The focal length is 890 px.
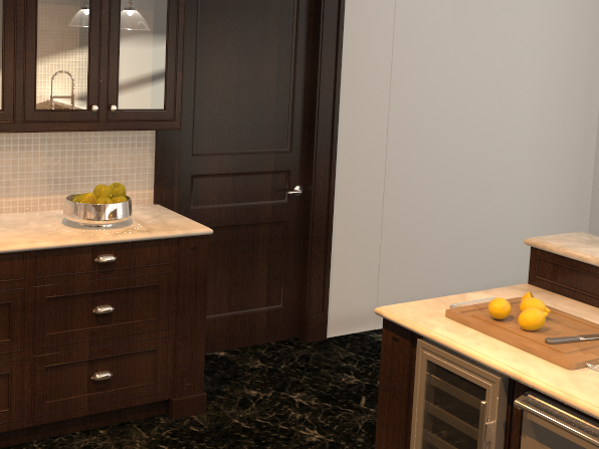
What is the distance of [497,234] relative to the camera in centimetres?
617

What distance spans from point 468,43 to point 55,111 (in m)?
2.85

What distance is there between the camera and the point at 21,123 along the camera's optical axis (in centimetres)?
394

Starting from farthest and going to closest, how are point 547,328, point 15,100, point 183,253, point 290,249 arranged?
1. point 290,249
2. point 183,253
3. point 15,100
4. point 547,328

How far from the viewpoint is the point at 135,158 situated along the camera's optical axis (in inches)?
181

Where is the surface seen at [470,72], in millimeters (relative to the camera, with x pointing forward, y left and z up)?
(5737, -1123, 993)

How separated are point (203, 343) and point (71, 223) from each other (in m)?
0.85

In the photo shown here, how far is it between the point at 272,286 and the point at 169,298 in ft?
4.07

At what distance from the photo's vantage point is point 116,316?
407cm

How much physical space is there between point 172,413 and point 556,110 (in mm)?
3539

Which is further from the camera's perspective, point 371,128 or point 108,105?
point 371,128

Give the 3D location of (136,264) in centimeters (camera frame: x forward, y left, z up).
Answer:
(406, 74, -18)

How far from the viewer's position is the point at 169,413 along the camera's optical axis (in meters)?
4.34

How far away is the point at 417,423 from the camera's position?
3011 millimetres

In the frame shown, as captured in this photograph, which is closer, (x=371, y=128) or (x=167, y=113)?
(x=167, y=113)

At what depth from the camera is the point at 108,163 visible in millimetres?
4518

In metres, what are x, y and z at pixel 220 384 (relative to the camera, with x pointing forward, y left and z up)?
(4.75, 0.41, -0.83)

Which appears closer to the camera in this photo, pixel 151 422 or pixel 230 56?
pixel 151 422

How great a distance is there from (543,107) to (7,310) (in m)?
3.96

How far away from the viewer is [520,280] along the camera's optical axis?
638cm

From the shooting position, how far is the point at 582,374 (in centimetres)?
260

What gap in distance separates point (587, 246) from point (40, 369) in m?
2.34

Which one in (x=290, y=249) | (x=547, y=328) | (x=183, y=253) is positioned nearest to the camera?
(x=547, y=328)
